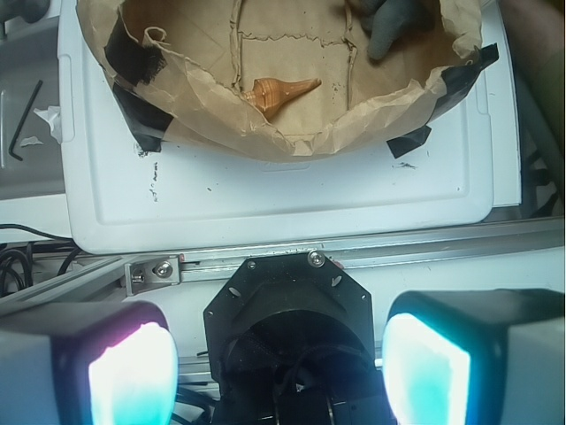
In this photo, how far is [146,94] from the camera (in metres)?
0.173

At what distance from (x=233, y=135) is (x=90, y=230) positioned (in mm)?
199

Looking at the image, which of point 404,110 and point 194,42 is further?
point 194,42

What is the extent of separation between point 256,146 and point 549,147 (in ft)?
1.092

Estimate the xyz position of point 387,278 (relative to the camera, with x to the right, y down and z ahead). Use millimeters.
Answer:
(116, 61, 282)

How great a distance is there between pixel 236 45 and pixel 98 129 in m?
0.157

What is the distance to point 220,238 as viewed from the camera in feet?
0.920

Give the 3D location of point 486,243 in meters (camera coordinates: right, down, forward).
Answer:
(0.221, 0.027, 0.283)

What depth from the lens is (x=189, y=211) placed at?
28.0cm

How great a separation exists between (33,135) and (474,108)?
1.491 ft

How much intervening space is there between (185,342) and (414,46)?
1.160 feet

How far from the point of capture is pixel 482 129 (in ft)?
0.929

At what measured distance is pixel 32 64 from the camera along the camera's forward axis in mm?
280

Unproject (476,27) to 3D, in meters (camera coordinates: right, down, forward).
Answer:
(0.118, -0.107, 0.150)

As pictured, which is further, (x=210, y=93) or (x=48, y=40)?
(x=48, y=40)

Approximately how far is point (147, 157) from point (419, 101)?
9.29 inches

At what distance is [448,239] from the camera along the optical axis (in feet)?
0.928

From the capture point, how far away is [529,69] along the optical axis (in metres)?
0.284

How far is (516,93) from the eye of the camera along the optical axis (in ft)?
0.932

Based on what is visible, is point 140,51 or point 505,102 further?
point 505,102

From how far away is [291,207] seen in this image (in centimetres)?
28.1
